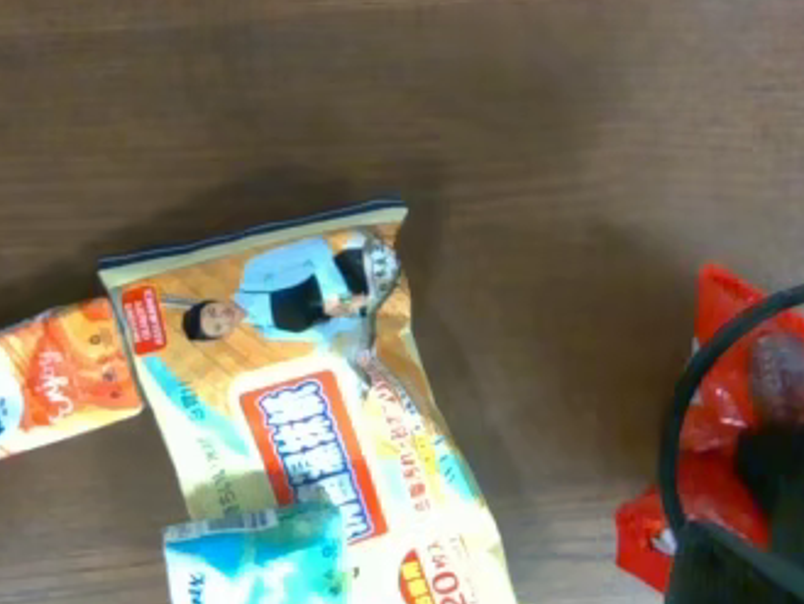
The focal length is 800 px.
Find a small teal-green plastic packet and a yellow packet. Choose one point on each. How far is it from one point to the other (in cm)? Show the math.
Small teal-green plastic packet: pixel (260, 583), depth ~ 31.6 cm
Yellow packet: pixel (265, 311), depth ~ 33.1 cm
Gap across the image ~ 10.8 cm
Depth gap = 33.1 - 31.6 = 1.5 cm
Straight-line distance = sqrt(gap across the image**2 + depth gap**2) = sqrt(10.8**2 + 1.5**2) = 10.9 cm
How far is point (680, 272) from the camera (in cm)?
37.3
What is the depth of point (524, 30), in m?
0.370
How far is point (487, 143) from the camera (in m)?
0.371
